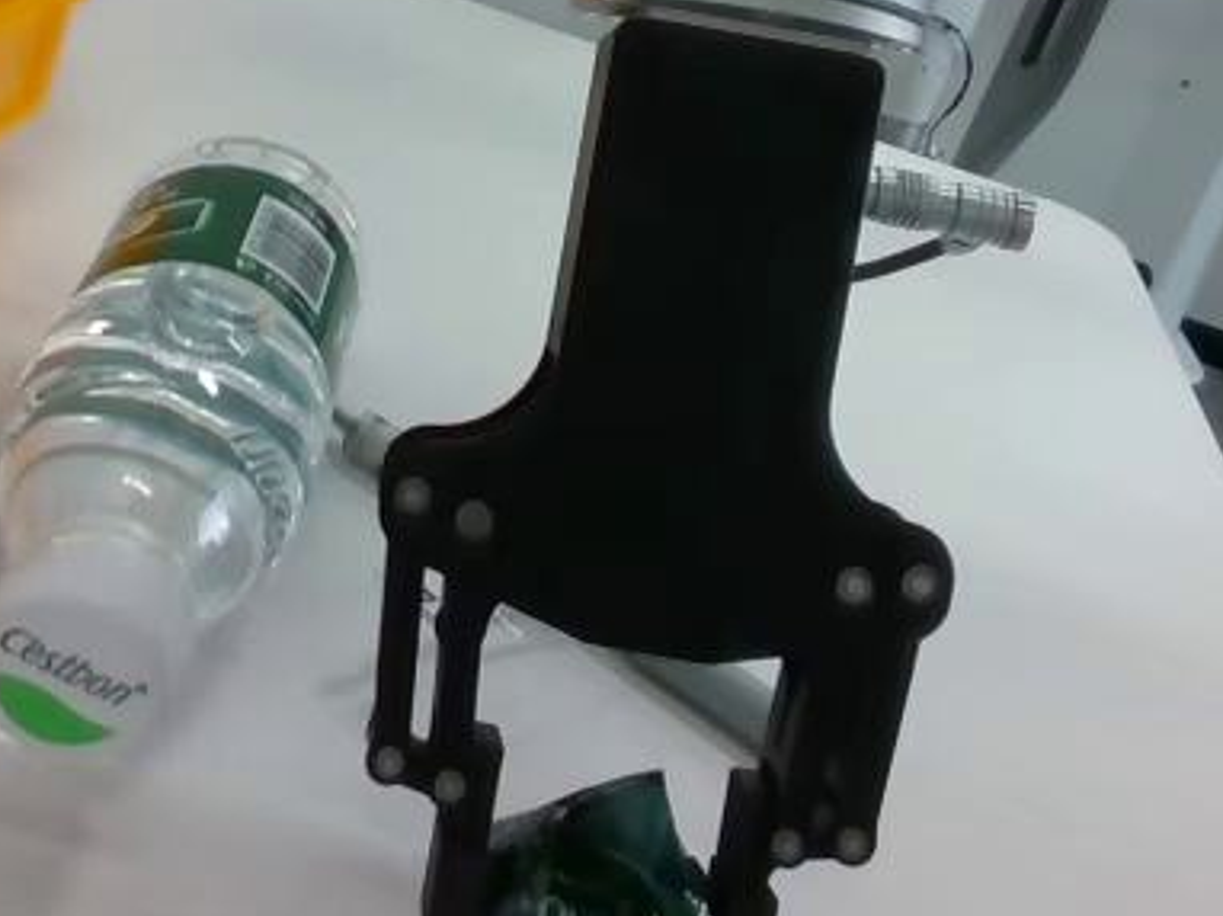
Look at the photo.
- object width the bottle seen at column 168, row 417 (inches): 2.2
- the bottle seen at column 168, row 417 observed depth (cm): 34.8
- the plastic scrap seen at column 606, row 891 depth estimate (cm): 31.1
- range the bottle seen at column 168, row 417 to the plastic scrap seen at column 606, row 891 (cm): 11.0
